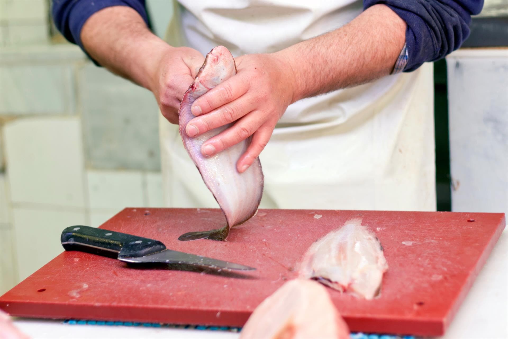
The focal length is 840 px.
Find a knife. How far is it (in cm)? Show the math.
Pixel: (134, 248)
Opposite edges: (61, 234), (253, 269)
Size in pixels = sqrt((253 - 61)^2 + (269 - 234)^2) = 195 px
Actual size ≈ 27.0 cm
Distance from the camera = focal length * actual size / size in pixels = 840 * 27.0 / 195 = 116.3 cm
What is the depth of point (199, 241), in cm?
122.8
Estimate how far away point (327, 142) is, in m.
1.547
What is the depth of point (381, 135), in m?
1.563
